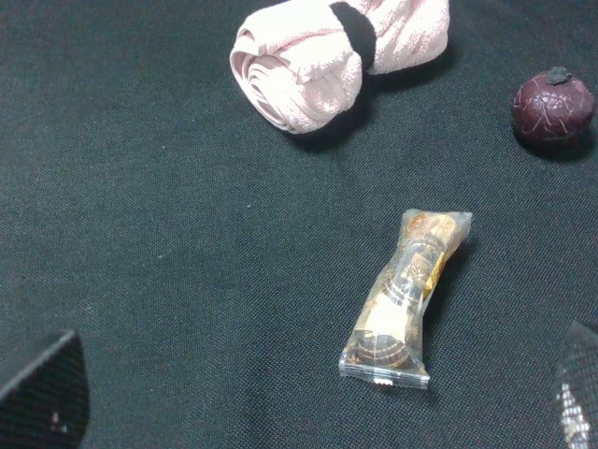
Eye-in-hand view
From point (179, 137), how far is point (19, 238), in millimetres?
Straight line: 140 millimetres.

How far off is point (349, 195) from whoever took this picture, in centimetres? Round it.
It's about 43 centimetres away.

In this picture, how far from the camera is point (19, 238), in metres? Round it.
Around 0.41 metres.

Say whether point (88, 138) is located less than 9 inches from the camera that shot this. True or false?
false

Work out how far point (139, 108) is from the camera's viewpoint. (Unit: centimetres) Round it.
Close to 47 centimetres.

